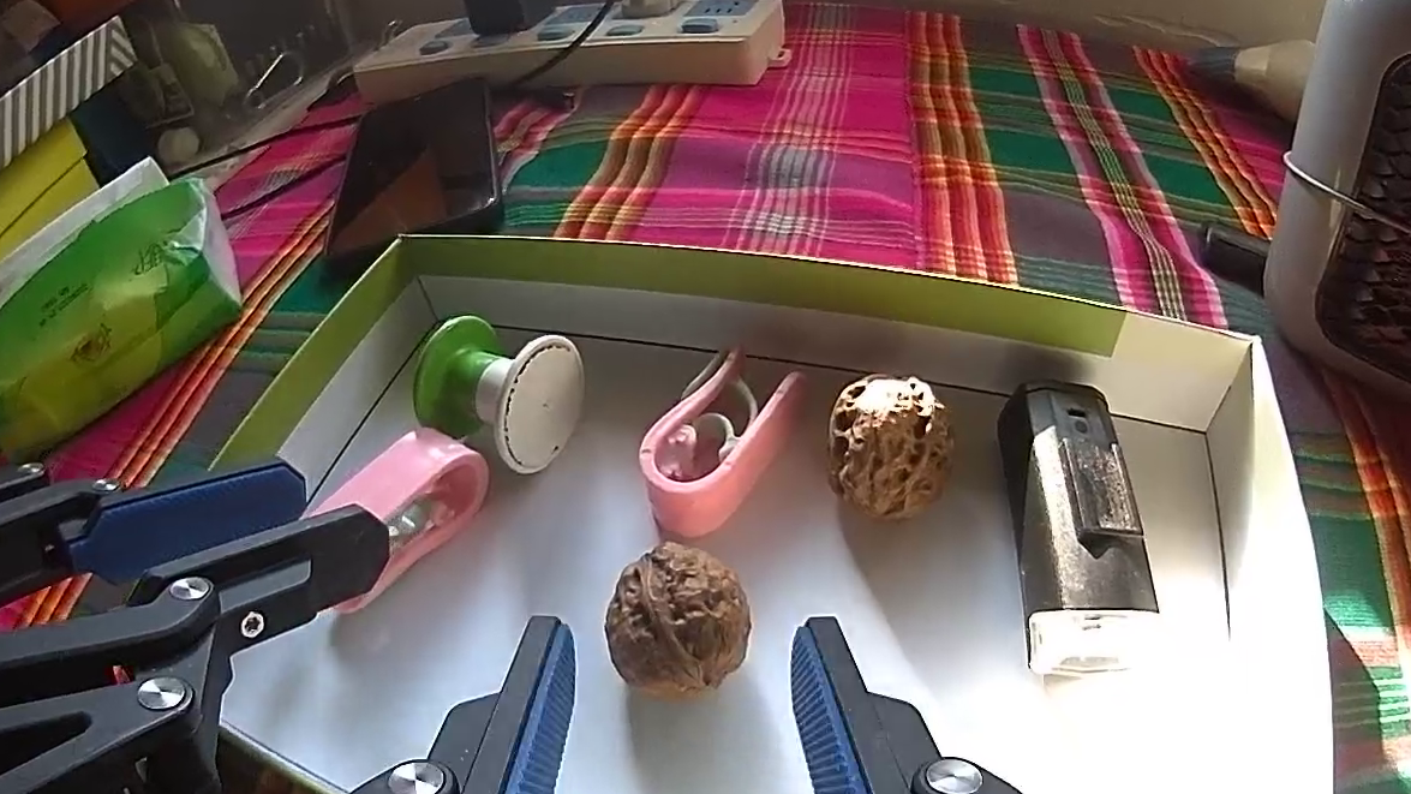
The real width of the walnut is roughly 2.8 centimetres.
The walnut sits 13.1 centimetres from the camera.
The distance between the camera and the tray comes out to 14.6 centimetres.
